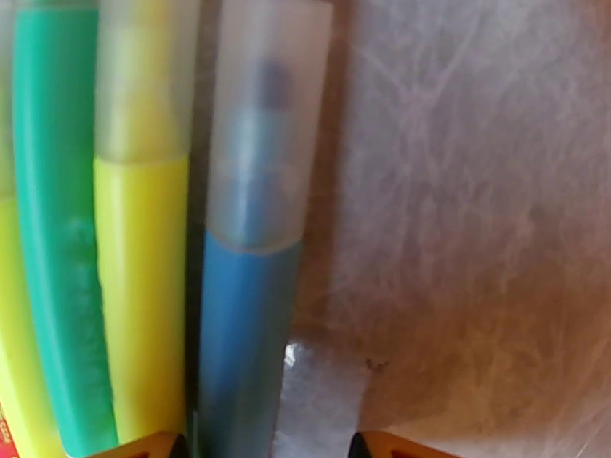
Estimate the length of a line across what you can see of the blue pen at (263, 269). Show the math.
Real size ≈ 1.4 cm
Endpoints: (204, 263), (296, 273)
Apparent size = √((296 − 204)² + (273 − 263)²) = 93 px
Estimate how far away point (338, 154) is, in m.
0.078
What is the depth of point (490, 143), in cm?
7.3
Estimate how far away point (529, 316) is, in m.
0.081
